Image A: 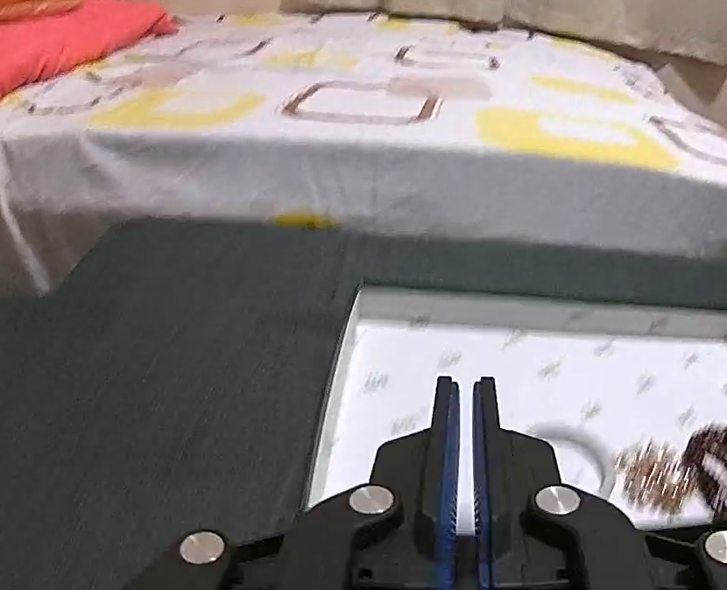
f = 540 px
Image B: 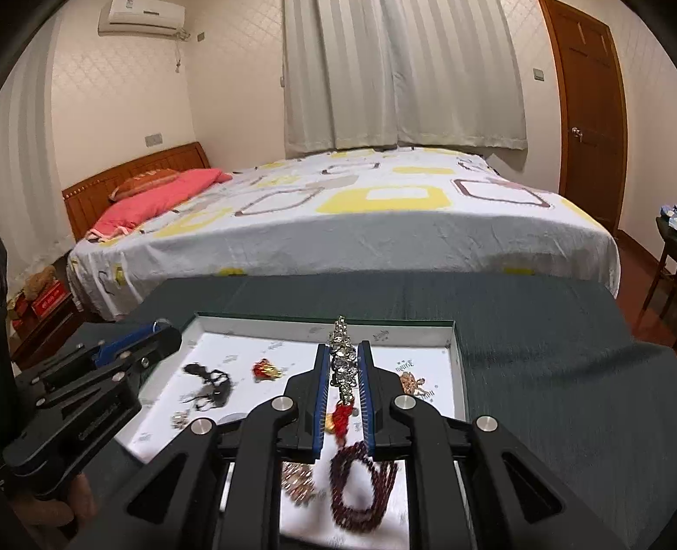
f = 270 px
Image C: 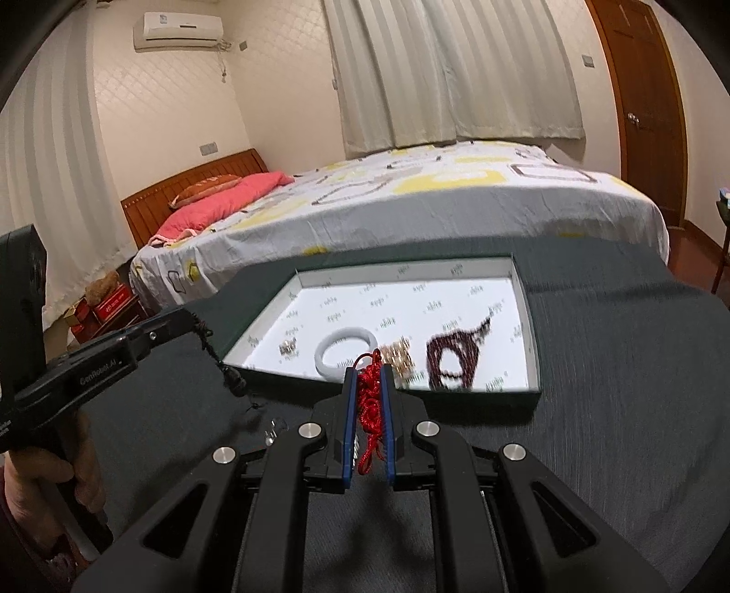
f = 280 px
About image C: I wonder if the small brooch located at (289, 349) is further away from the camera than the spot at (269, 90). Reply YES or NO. NO
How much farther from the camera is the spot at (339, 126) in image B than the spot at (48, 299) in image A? 113.8 centimeters
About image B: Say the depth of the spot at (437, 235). 42.1 centimeters
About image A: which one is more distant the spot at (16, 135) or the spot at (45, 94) the spot at (45, 94)
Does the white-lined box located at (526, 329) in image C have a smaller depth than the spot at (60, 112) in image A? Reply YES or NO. YES
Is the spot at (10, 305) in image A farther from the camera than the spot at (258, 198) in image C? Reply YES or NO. NO
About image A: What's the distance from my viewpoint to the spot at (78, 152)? 65.4 centimeters
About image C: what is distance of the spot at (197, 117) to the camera 146.6 centimeters
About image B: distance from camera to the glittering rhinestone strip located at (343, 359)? 12.3 centimeters
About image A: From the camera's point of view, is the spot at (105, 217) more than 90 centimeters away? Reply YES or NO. NO
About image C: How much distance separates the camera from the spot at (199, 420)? 26.2 centimeters
